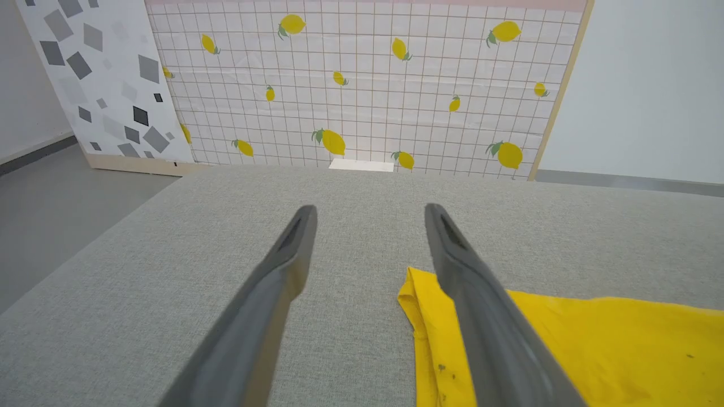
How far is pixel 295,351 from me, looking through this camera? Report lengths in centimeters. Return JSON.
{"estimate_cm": 20}
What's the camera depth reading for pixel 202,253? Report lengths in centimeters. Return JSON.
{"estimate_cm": 28}
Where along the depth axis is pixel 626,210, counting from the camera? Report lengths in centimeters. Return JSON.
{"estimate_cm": 36}
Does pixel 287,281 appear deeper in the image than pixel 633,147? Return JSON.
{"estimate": false}
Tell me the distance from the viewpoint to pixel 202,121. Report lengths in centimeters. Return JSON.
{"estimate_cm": 99}
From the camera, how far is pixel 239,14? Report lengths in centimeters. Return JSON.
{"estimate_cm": 78}
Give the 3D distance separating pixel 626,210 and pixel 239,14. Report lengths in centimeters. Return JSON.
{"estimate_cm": 99}
